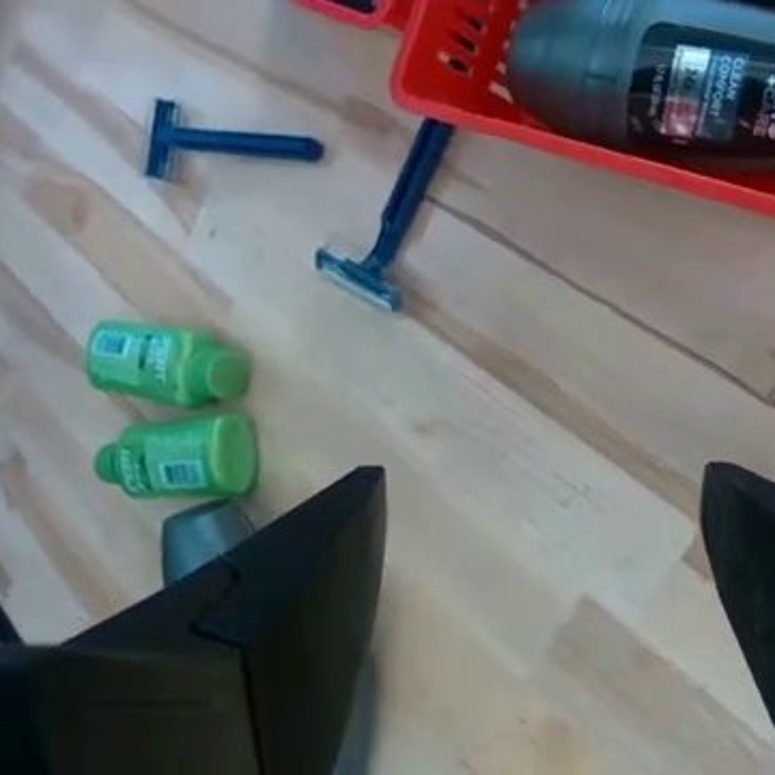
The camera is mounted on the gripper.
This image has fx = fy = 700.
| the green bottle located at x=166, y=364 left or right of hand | Left. |
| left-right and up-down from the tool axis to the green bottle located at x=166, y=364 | 161 mm left, then 48 mm down. |
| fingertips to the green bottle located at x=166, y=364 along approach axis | 209 mm. |
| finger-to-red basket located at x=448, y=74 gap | 168 mm. |
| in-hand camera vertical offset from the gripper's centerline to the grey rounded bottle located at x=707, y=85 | 65 mm up. |
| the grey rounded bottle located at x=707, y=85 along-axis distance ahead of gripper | 107 mm. |
